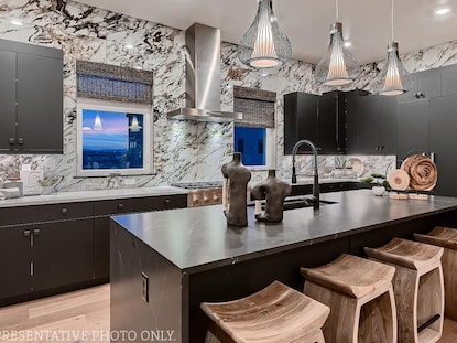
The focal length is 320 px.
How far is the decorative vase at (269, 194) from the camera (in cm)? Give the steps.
Edge pixels: (270, 169), (270, 223)
Physical size ≈ 31.8 cm
Apparent size = 223 − 169 = 54 px
Depth = focal length × physical size ÷ apparent size = 320 × 31.8 ÷ 54 = 188.4 cm
